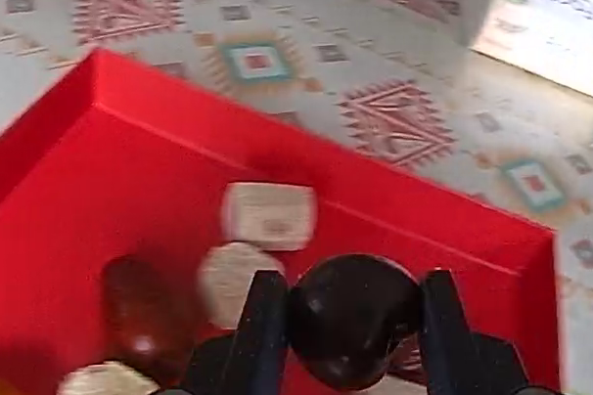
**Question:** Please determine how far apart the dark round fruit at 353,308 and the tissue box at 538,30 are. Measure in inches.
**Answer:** Best guess: 14.9 inches.

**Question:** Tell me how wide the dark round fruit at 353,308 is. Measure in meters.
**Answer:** Just about 0.024 meters.

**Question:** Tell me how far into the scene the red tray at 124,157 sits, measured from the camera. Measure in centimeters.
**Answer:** Estimated at 25.9 centimeters.

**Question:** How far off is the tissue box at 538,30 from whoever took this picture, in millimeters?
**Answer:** 444 millimeters from the camera.

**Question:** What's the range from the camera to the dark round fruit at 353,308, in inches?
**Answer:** Looks like 4.4 inches.

